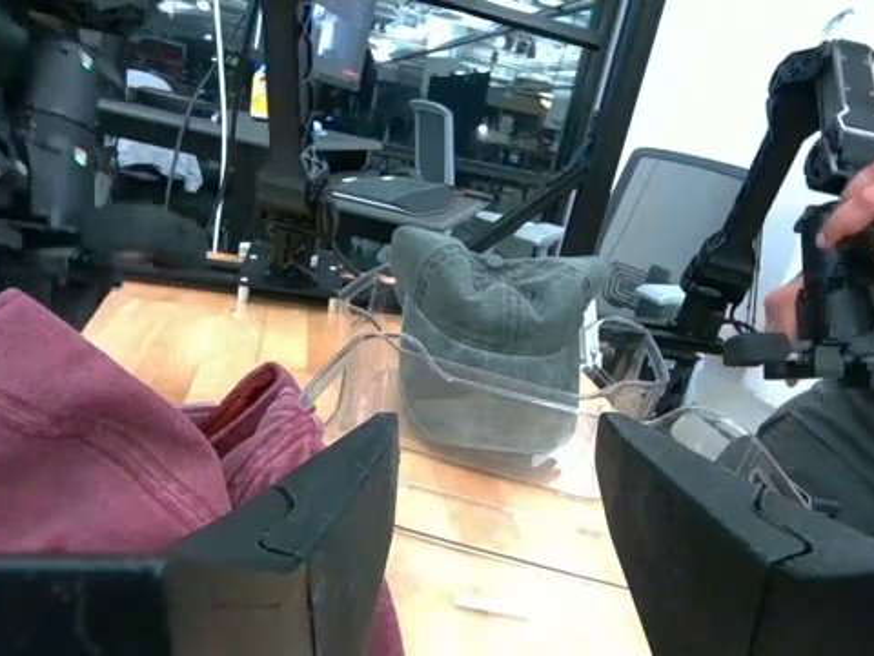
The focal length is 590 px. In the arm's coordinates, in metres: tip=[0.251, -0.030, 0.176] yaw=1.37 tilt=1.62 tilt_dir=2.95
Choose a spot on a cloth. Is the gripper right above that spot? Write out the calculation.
Cloth: pixel (40, 458)
Where the gripper would land: below the picture
Gap right in the picture ≈ -0.141 m
Gap up in the picture ≈ 0.085 m
Picture right, in the arm's axes = (cos(yaw), sin(yaw)) = (cos(1.37), sin(1.37)) = (0.199, 0.980)
Picture up, in the arm's axes = (-sin(yaw), cos(yaw)) = (-0.980, 0.199)
Move = gap right · picture right + gap up · picture up = -0.141 · (0.199, 0.980) + 0.085 · (-0.980, 0.199) = (-0.111, -0.121) m
Target = tip + move = (0.251, -0.030) + (-0.111, -0.121) = (0.140, -0.151) m
Length of the move = √((-0.111)² + (-0.121)²) = 0.164 m
Lined up (within 0.02 m)? 0.164 ≥ 0.02, so no
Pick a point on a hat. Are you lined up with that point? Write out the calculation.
Hat: pixel (494, 310)
Where the gripper would land: below the picture
Gap right in the picture ≈ 0.036 m
Gap up in the picture ≈ 0.339 m
Picture right, in the arm's axes = (cos(yaw), sin(yaw)) = (cos(1.37), sin(1.37)) = (0.199, 0.980)
Picture up, in the arm's axes = (-sin(yaw), cos(yaw)) = (-0.980, 0.199)
Move = gap right · picture right + gap up · picture up = 0.036 · (0.199, 0.980) + 0.339 · (-0.980, 0.199) = (-0.325, 0.103) m
Target = tip + move = (0.251, -0.030) + (-0.325, 0.103) = (-0.074, 0.073) m
Length of the move = √((-0.325)² + 0.103²) = 0.341 m
Lined up (within 0.02 m)? 0.341 ≥ 0.02, so no
